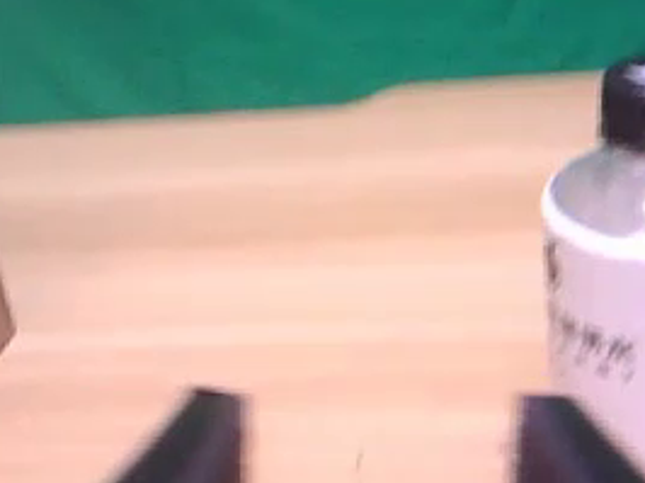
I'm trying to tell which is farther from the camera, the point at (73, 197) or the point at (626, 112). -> The point at (73, 197) is more distant.
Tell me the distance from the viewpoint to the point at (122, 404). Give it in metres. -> 0.532m, roughly.
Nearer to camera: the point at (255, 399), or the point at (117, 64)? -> The point at (255, 399) is nearer the lens.
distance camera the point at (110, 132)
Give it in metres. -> The camera is 0.783m from the point at (110, 132).
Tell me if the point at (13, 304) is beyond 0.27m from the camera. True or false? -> True
